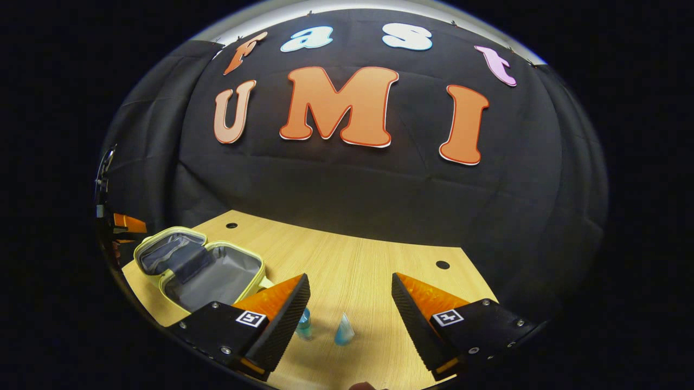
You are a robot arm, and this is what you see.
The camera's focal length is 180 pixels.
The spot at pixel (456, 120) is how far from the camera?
Depth: 39.7 cm.
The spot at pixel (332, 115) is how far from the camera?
Depth: 45.7 cm.
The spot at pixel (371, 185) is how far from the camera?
Depth: 53.4 cm.
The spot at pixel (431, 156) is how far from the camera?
Depth: 46.1 cm.
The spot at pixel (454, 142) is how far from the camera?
Depth: 42.7 cm.
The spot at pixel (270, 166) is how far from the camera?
Depth: 56.0 cm.
